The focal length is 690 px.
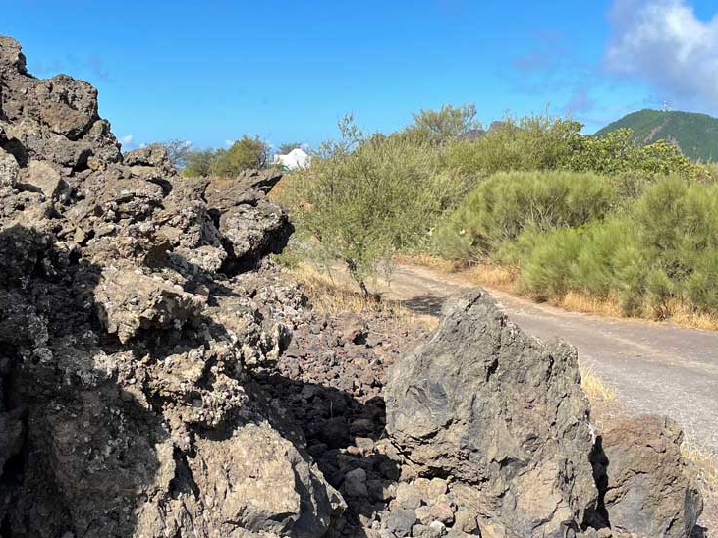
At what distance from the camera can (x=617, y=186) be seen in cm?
2071

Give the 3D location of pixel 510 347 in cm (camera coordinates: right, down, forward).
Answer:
(112, 58, 538)

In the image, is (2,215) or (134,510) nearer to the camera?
(134,510)

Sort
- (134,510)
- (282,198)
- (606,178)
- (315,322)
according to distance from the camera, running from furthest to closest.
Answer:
(606,178)
(282,198)
(315,322)
(134,510)

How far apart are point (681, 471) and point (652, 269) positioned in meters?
9.68

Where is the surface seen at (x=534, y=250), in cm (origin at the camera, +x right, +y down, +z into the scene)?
(426, -48, 1744)

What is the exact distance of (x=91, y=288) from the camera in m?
3.79

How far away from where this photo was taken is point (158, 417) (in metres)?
3.67

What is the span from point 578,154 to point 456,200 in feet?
30.1

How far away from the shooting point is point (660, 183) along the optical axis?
15.9 metres

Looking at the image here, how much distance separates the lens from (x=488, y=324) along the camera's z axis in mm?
5356

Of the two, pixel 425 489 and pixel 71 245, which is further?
pixel 425 489

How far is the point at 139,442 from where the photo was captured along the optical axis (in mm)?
3500

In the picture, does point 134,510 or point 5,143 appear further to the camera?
point 5,143

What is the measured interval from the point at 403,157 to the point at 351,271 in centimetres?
278

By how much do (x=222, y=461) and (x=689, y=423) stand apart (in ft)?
22.2

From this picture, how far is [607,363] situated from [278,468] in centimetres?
847

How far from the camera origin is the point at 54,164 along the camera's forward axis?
5.31 meters

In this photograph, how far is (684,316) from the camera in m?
14.1

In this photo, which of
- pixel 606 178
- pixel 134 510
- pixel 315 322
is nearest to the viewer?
pixel 134 510

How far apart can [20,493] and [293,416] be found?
281cm

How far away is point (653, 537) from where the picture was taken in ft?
18.9

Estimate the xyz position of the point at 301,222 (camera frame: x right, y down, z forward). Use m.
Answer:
(-1.18, -0.94, 13.63)
